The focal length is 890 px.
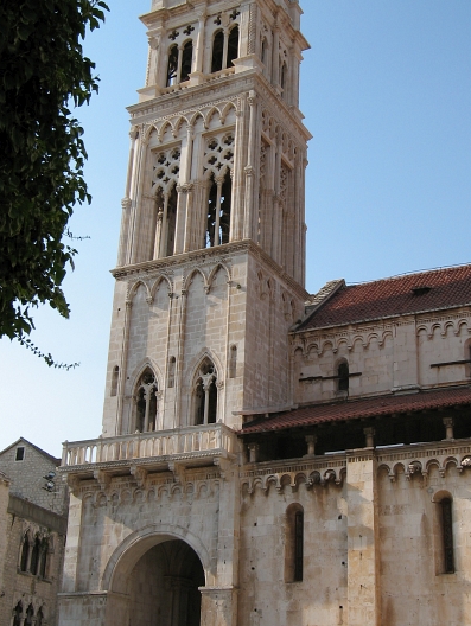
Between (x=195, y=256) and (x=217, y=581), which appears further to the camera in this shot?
(x=195, y=256)

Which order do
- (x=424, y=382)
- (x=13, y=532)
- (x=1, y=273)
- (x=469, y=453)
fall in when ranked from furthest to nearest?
(x=13, y=532)
(x=424, y=382)
(x=469, y=453)
(x=1, y=273)

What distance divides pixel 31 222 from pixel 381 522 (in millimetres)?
16343

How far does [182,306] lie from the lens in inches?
1237

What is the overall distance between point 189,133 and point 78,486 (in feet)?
45.5

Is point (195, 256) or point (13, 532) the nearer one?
point (195, 256)

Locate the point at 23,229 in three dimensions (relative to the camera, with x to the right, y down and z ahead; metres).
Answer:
(-2.82, -1.11, 11.96)

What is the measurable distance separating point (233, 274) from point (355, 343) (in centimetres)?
487

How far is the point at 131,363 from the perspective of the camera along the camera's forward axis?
3167cm

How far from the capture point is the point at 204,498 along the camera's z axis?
2733cm

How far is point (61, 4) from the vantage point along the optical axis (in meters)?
11.3

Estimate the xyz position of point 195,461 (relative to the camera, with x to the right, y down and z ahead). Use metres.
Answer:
(-1.22, 4.52, 27.14)

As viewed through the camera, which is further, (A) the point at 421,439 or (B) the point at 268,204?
(B) the point at 268,204

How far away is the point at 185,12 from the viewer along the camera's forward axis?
3692 cm

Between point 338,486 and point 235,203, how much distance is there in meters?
11.4

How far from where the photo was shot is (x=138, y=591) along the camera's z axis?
28.8m

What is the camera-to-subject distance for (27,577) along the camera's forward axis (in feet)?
138

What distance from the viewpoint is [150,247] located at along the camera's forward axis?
33.5m

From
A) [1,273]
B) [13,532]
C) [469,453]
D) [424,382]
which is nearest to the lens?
[1,273]

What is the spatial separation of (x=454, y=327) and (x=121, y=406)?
11655mm

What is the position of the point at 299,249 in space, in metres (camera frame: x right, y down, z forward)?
(2.52, -2.50, 35.13)

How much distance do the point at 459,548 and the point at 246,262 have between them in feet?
39.6

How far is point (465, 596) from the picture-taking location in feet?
75.3
